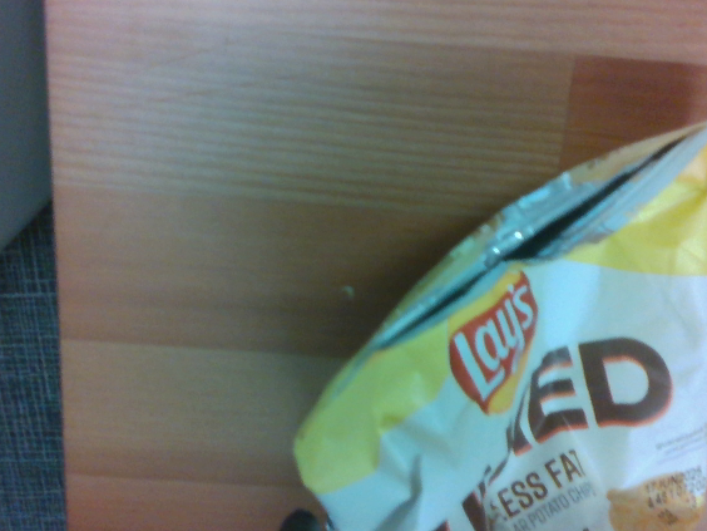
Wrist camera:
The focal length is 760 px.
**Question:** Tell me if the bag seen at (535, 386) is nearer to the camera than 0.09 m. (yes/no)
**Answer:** no

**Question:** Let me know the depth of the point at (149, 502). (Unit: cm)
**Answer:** 22.2

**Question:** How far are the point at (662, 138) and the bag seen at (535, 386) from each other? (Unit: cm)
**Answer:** 6.1

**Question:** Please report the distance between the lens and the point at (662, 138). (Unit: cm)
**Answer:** 16.8

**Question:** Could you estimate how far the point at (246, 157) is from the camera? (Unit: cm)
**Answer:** 19.3

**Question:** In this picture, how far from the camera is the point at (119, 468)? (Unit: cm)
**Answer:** 21.8

